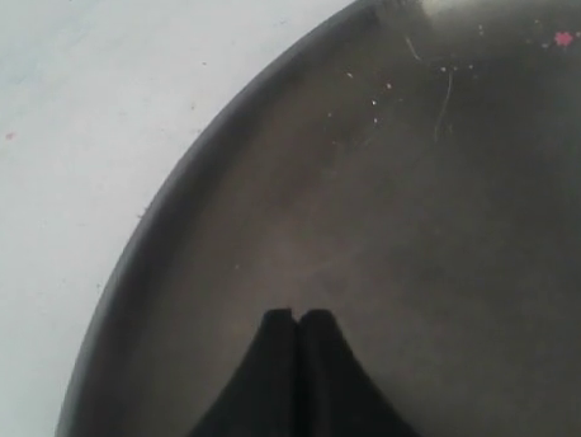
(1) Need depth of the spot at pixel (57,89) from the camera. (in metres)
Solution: roughly 0.214 metres
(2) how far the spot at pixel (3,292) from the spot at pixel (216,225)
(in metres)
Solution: roughly 0.070 metres
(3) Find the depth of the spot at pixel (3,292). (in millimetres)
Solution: roughly 182 millimetres
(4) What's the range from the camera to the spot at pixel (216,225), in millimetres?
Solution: roughly 160 millimetres
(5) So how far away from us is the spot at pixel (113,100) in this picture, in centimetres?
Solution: roughly 20.5 centimetres
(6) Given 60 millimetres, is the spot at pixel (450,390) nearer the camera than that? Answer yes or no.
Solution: no
